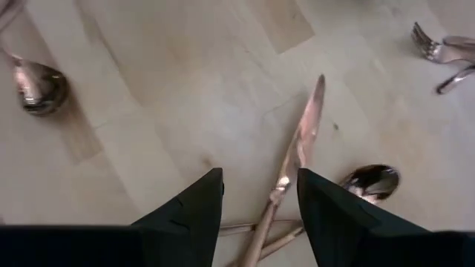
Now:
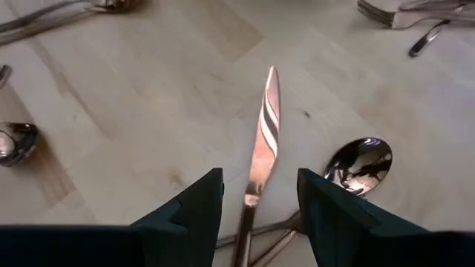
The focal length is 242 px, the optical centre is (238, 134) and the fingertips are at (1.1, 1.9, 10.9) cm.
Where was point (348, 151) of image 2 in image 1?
[369, 174]
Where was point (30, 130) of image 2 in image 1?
[60, 82]
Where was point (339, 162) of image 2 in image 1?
[357, 180]
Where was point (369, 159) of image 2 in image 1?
[385, 185]
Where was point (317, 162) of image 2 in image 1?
[334, 172]
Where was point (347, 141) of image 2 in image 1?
[367, 163]
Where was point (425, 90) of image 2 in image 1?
[441, 127]
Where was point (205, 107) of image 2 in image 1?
[243, 96]
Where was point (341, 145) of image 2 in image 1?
[361, 165]
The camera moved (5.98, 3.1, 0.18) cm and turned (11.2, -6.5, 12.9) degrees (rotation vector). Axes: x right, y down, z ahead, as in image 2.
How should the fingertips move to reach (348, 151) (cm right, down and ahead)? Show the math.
Same point in image 1: (369, 174)
Lens distortion: small
With the camera's turn undone = (369, 174) rotated by (-11.2, 6.5, -12.9) degrees = (426, 191)
Shift in x = 426 - 348 = 78 px
Pixels from centre = 426 - 238 = 188 px
Depth = (focal length · move right - pixels from centre · move ahead) / shift = (242 · 5.98 - 188 · 0.18) / 78 = (1447.16 - 33.84) / 78 = 1413.32 / 78 = 18.1 cm
Right of the camera = (x - centre x) · depth / focal length = (348 - 238) · 18.1 / 242 = 8.2 cm
Down from the camera = (y - centre y) · depth / focal length = (151 - 134) · 18.1 / 242 = 1.3 cm
From the fingertips = (right, down, depth) - fingertips = (8.2, 1.3, 18.1) - (1.1, 1.9, 10.9) = (7.1, -0.6, 7.2) cm
Between the fingers? no
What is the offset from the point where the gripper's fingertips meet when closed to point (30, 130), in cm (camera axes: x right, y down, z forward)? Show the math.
Same point in image 1: (60, 82)
Lens distortion: small
With the camera's turn undone = (60, 82) rotated by (-11.2, 6.5, -12.9) degrees = (99, 166)
Shift in x = 99 - 30 = 69 px
Pixels from centre = 99 - 238 = -139 px
Depth = (focal length · move right - pixels from centre · move ahead) / shift = (242 · 5.98 - (-139) · 0.18) / 69 = (1447.16 - (-25.02)) / 69 = 1472.18 / 69 = 21.3 cm
Right of the camera ≈ -18.5 cm
Down from the camera ≈ -0.4 cm
From the fingertips = (right, down, depth) - fingertips = (-18.5, -0.4, 21.3) - (1.1, 1.9, 10.9) = (-19.6, -2.3, 10.4) cm
Between the fingers? no
